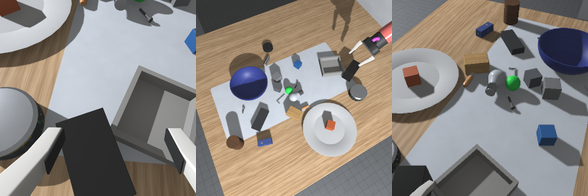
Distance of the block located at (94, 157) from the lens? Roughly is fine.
It's about 14 centimeters away.
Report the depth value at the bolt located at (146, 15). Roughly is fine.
It's roughly 31 centimeters from the lens.
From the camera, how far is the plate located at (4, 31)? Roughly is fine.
It's about 29 centimeters away.
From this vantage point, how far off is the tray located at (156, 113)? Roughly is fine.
Approximately 23 centimeters.
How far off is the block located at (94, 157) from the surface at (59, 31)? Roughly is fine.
Looks like 24 centimeters.
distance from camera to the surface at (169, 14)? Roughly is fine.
32 centimeters, roughly.
